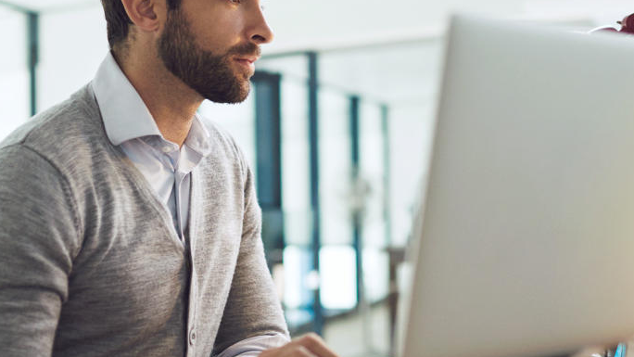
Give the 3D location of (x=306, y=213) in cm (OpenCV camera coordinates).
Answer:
(-7, 24, 569)

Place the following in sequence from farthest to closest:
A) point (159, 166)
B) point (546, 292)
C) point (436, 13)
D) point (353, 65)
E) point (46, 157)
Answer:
1. point (353, 65)
2. point (436, 13)
3. point (159, 166)
4. point (46, 157)
5. point (546, 292)

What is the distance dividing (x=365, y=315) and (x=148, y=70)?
4.79 metres

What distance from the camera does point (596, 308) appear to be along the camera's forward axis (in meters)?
0.68

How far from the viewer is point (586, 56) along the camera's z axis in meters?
0.61

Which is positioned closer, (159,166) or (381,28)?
(159,166)

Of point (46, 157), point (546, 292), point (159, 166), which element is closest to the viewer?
point (546, 292)

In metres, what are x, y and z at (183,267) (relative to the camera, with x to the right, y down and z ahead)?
(-0.19, 0.12, 1.19)

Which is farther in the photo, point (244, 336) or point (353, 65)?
point (353, 65)

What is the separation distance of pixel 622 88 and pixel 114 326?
0.74 meters

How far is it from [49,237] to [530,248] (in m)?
0.60

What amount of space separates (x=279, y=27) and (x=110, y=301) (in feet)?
13.6

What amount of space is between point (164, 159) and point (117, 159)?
12 cm

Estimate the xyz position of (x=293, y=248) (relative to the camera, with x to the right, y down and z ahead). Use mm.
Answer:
(-151, 451, 5454)

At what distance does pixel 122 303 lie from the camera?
3.65 feet

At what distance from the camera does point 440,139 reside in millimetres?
537

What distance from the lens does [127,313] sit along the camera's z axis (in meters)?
1.12

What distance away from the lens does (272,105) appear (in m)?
5.75

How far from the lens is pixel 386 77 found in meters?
6.10

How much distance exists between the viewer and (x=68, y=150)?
1082mm

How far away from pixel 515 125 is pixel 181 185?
2.54 ft

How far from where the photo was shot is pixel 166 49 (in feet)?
4.27

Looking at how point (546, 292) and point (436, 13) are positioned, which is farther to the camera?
point (436, 13)
